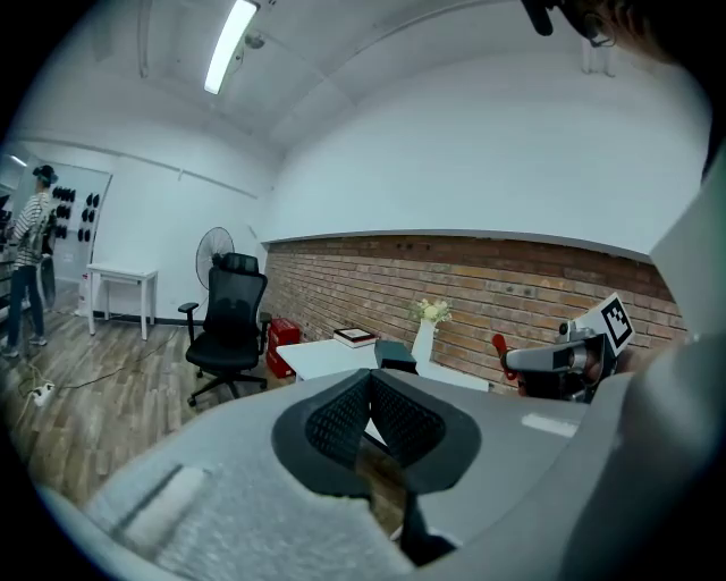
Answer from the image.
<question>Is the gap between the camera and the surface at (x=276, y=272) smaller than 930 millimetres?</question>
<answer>no</answer>
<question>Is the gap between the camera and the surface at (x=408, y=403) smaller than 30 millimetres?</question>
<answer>no</answer>
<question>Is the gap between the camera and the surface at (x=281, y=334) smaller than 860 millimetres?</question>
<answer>no</answer>
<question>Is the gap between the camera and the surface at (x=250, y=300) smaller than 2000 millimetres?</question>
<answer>yes</answer>
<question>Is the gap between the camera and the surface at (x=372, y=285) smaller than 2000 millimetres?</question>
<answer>yes</answer>
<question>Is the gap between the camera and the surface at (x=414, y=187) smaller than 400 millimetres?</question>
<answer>no</answer>
